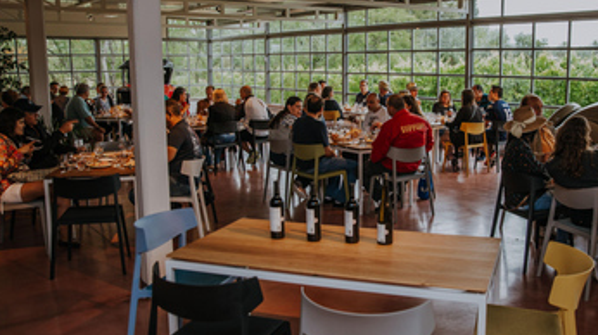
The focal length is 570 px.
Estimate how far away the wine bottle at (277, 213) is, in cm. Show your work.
Endpoints: (275, 180), (276, 238)
Physical size ≈ 31.9 cm
Apparent size = √((276 - 275)² + (238 - 180)²) = 58 px
Distance = focal length × physical size / apparent size = 570 × 31.9 / 58 = 313.5 cm
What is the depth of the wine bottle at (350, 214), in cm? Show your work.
Endpoints: (351, 187), (351, 243)
Physical size ≈ 29.4 cm
Apparent size = 243 - 187 = 56 px
Distance = focal length × physical size / apparent size = 570 × 29.4 / 56 = 299.2 cm
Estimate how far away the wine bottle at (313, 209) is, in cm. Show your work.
Endpoints: (312, 185), (313, 241)
Physical size ≈ 29.8 cm
Apparent size = √((313 - 312)² + (241 - 185)²) = 56 px
Distance = focal length × physical size / apparent size = 570 × 29.8 / 56 = 303.3 cm
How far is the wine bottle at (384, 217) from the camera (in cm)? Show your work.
Endpoints: (385, 183), (385, 245)
Physical size ≈ 32.0 cm
Apparent size = 245 - 183 = 62 px
Distance = focal length × physical size / apparent size = 570 × 32.0 / 62 = 294.2 cm
